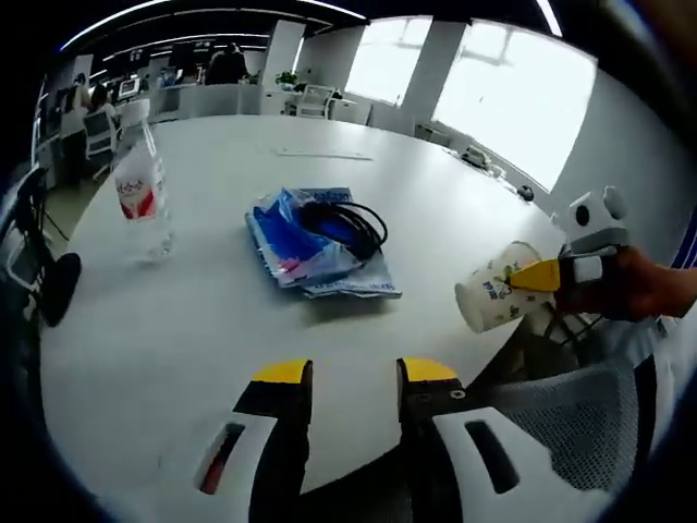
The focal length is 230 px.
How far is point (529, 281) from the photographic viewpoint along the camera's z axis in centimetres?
14.9

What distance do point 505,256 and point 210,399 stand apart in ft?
0.907

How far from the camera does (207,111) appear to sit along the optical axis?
752 millimetres

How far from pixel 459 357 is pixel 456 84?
324.7 cm

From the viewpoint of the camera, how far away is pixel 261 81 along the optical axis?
3821 millimetres

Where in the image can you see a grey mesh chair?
(572,420)

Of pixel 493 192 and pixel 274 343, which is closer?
pixel 274 343

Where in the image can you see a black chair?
(44, 278)

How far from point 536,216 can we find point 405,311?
130.8 centimetres

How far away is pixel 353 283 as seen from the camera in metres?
0.238

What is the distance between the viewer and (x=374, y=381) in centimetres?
18.0

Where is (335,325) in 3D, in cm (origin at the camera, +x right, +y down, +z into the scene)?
(-1.9, 6.2, 21.4)

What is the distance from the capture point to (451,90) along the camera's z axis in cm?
219.8

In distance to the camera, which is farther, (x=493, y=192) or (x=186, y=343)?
(x=493, y=192)

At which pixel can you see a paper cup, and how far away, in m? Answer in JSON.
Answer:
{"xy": [496, 289], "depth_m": 0.168}

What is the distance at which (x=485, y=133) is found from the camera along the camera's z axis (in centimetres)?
209.5

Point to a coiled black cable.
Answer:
(346,223)

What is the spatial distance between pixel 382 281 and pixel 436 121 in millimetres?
3103

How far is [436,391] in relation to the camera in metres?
0.076

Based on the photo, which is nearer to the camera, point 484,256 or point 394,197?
point 484,256

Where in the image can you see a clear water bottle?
(139,191)

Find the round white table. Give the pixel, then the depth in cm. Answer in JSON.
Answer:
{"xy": [218, 327], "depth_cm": 17.3}

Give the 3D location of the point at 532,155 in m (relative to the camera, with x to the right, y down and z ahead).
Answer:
(1.900, -1.125, 1.736)
